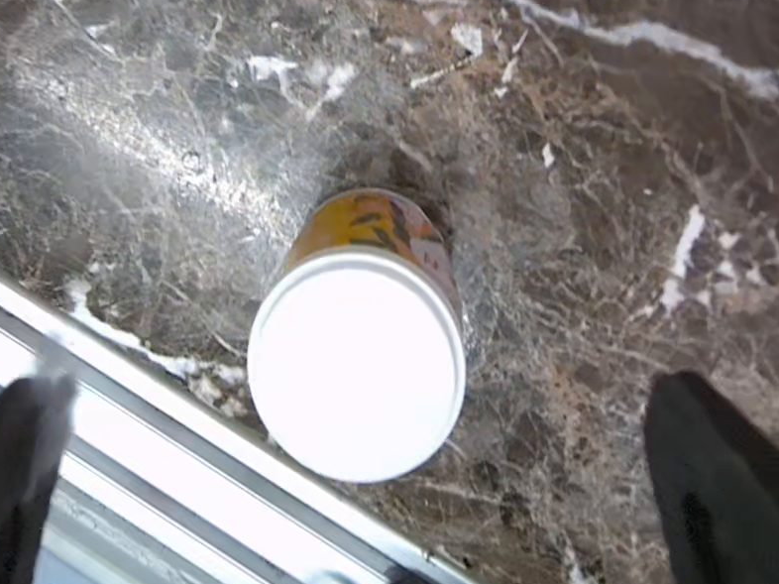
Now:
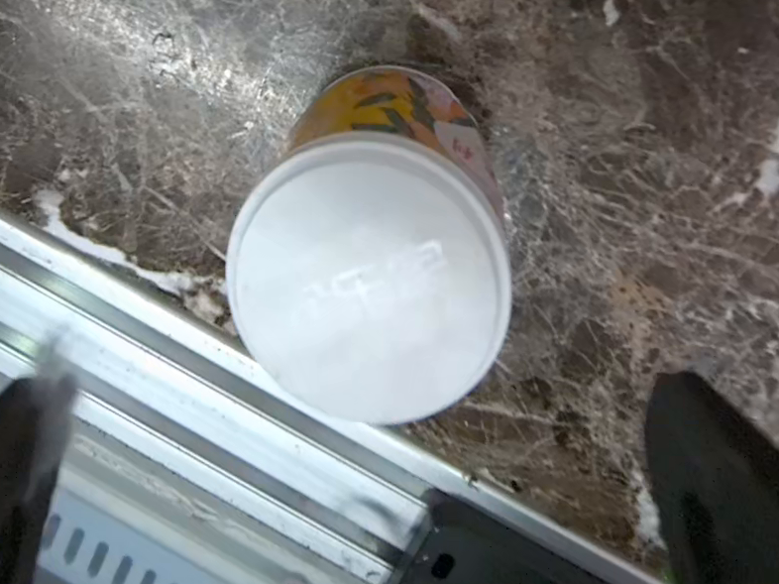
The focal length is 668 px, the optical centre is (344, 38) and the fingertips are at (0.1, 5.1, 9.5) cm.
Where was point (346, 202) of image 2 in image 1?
[343, 302]
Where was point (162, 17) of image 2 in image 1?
[191, 138]
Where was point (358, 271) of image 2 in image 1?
[350, 360]
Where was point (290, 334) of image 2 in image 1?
[295, 407]
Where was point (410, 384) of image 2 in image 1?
[386, 451]
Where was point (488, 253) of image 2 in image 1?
[450, 349]
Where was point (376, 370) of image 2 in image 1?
[359, 441]
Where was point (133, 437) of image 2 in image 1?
[131, 512]
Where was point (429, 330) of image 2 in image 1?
[403, 411]
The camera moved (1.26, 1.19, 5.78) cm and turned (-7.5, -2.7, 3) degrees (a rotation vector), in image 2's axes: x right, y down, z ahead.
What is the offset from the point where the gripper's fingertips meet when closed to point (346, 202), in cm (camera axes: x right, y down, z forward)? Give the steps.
Same point in image 1: (343, 302)
Lens distortion: small
Without the rotation = (343, 302) rotated by (7.5, 2.7, -3) degrees = (385, 205)
Shift in x = 385 - 346 = 39 px
Pixels from centre = 385 - 344 = 41 px
Depth = (focal length · move right - pixels from centre · move ahead) / shift = (668 · 1.26 - 41 · 5.78) / 39 = (841.68 - 236.98) / 39 = 604.7 / 39 = 15.5 cm
Right of the camera ≈ 0.0 cm
Down from the camera ≈ 3.6 cm
Offset = (right, down, depth) - fingertips = (0.0, 3.6, 15.5) - (0.1, 5.1, 9.5) = (-0.1, -1.5, 6.0) cm
If I closed now, would that point be between the fingertips? no
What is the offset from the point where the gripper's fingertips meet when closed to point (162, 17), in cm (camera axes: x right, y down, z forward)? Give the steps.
Same point in image 1: (191, 138)
Lens distortion: small
Without the rotation = (191, 138) rotated by (7.5, 2.7, -3) degrees = (228, 56)
Shift in x = 228 - 162 = 66 px
Pixels from centre = 228 - 344 = -116 px
Depth = (focal length · move right - pixels from centre · move ahead) / shift = (668 · 1.26 - (-116) · 5.78) / 66 = (841.68 - (-670.48)) / 66 = 1512.16 / 66 = 22.9 cm
Right of the camera = (x - centre x) · depth / focal length = (162 - 344) · 22.9 / 668 = -6.2 cm
Down from the camera = (y - centre y) · depth / focal length = (17 - 38) · 22.9 / 668 = -0.7 cm
Offset = (right, down, depth) - fingertips = (-6.2, -0.7, 22.9) - (0.1, 5.1, 9.5) = (-6.3, -5.8, 13.4) cm
If I closed now, would that point be between the fingertips? no
